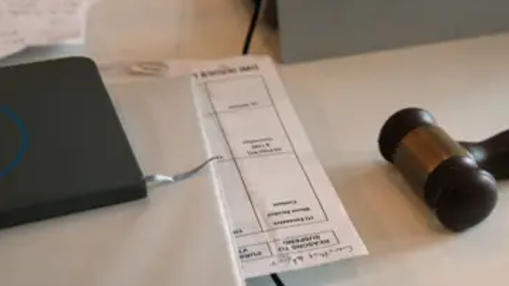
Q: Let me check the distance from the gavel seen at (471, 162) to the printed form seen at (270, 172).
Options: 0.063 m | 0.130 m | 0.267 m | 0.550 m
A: 0.130 m
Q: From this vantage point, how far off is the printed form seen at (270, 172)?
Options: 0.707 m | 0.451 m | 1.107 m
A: 1.107 m
